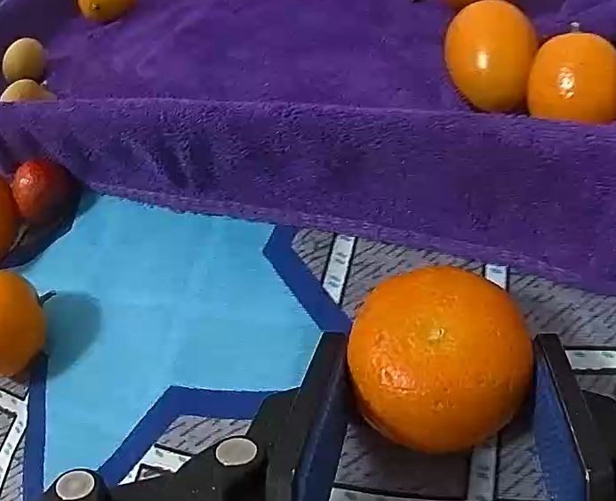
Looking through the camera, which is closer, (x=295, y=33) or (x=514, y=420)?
(x=514, y=420)

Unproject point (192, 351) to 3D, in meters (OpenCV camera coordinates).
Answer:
(-0.032, 0.027, 0.145)

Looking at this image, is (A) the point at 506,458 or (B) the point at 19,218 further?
(B) the point at 19,218

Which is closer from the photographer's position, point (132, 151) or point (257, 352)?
point (257, 352)

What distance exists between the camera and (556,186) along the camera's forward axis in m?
0.117

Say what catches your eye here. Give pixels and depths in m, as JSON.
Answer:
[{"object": "large round orange", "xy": [441, 359], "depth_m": 0.099}, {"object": "crumpled purple towel", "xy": [340, 67], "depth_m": 0.197}, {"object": "small red fruit", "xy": [39, 187], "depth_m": 0.177}]

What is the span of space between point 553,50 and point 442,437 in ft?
0.363

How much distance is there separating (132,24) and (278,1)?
81 mm

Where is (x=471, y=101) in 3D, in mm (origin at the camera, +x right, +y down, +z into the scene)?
(50, -46, 161)

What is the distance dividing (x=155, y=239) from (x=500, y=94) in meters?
0.116

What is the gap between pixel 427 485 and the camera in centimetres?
10.9

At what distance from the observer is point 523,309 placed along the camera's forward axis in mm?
127

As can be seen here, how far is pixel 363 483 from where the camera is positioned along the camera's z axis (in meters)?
0.113

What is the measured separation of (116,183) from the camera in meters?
0.176

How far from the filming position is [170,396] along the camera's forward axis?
0.453ft

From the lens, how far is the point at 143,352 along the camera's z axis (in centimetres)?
14.8

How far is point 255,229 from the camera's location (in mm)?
164

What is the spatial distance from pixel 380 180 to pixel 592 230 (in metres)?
0.054
